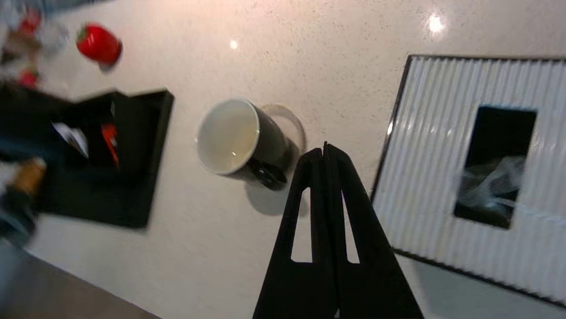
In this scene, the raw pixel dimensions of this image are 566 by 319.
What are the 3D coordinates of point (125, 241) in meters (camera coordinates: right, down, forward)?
(-0.263, 0.138, 0.560)

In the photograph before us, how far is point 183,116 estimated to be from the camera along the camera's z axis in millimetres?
559

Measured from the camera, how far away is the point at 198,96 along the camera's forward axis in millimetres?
551

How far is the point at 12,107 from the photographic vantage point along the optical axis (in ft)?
1.856

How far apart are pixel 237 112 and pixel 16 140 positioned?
461 mm

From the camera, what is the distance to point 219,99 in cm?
52.5

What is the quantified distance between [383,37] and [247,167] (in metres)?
0.230

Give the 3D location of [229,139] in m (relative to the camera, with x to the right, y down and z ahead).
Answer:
(-0.060, -0.022, 0.385)

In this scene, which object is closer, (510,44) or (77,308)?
(510,44)

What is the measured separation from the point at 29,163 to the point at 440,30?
856mm

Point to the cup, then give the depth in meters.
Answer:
[233,138], 0.383 meters

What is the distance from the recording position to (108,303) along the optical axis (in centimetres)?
176.4

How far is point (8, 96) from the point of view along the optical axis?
0.559m

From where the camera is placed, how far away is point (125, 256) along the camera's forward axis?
1.808 ft

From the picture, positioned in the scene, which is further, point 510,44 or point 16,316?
point 16,316

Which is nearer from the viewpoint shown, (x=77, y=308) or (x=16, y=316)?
(x=77, y=308)

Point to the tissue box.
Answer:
[500,184]

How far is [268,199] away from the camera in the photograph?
43.2cm

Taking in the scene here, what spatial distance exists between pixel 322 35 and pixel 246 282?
0.342m
